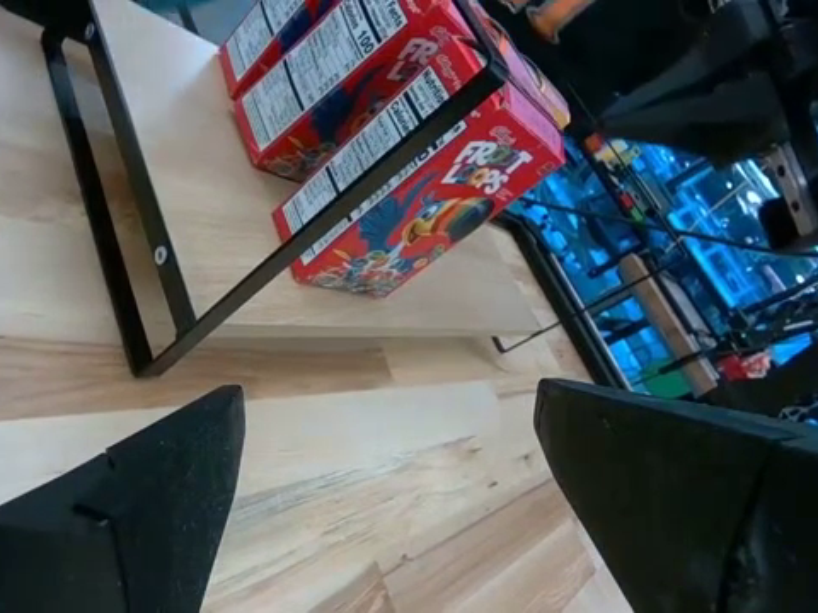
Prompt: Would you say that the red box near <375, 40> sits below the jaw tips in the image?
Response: No.

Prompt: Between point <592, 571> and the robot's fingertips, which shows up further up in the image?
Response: The robot's fingertips.

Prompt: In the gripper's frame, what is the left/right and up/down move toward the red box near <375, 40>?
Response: Right by 0.5 cm / up by 8.3 cm.

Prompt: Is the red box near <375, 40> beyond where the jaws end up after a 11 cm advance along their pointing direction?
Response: Yes.

